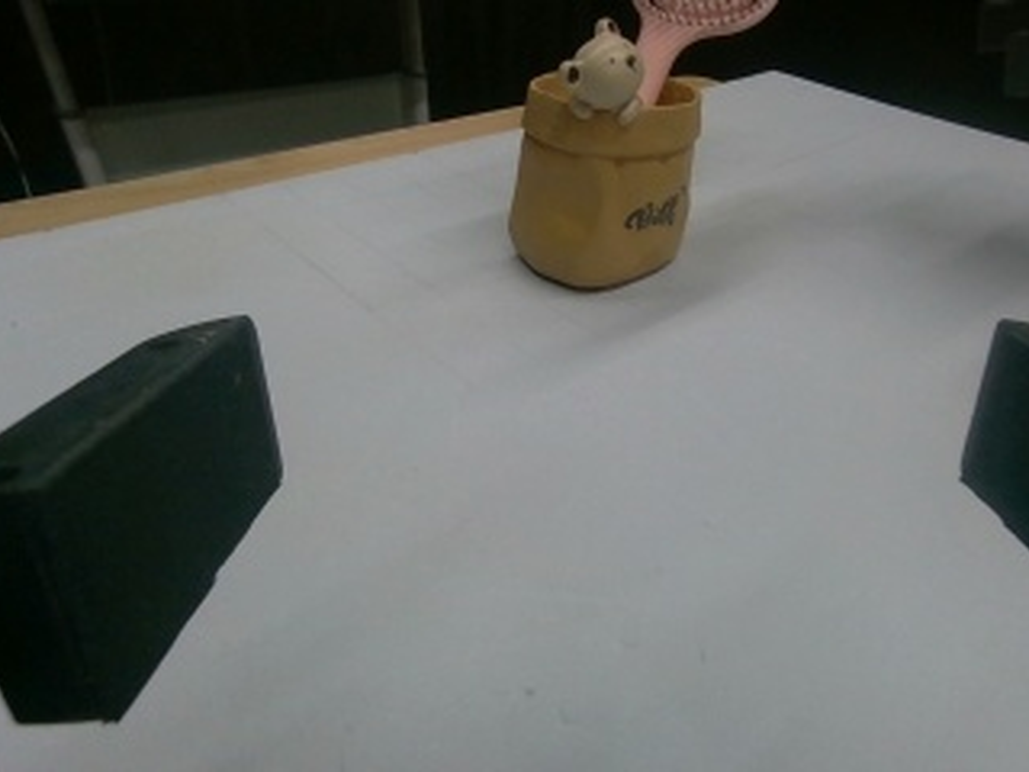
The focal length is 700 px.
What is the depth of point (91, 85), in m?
1.354
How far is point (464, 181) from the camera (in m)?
0.409
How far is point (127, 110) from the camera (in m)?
1.418
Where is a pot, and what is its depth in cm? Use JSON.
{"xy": [606, 184], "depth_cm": 28.4}
